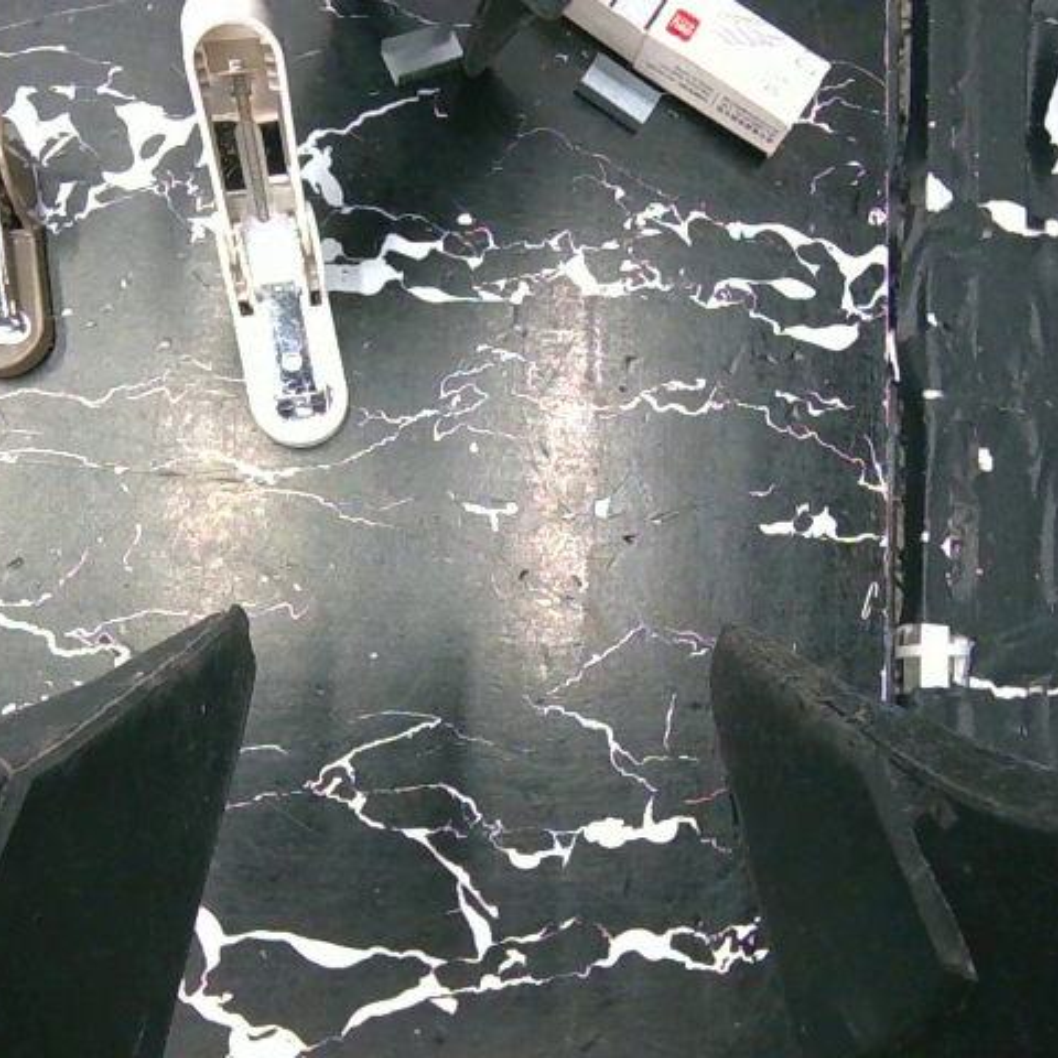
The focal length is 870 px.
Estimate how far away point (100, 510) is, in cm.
24.1
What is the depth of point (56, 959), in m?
0.085
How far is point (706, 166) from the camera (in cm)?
28.4
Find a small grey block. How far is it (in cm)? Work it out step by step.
Position in the image: (627, 98)
Edges: (586, 72), (652, 112)
Size in pixels = √((652 − 586)² + (112 − 72)²) = 77 px
Physical size ≈ 2.5 cm
Distance = focal length × physical size ÷ size in pixels = 870 × 2.5 ÷ 77 = 28.2 cm
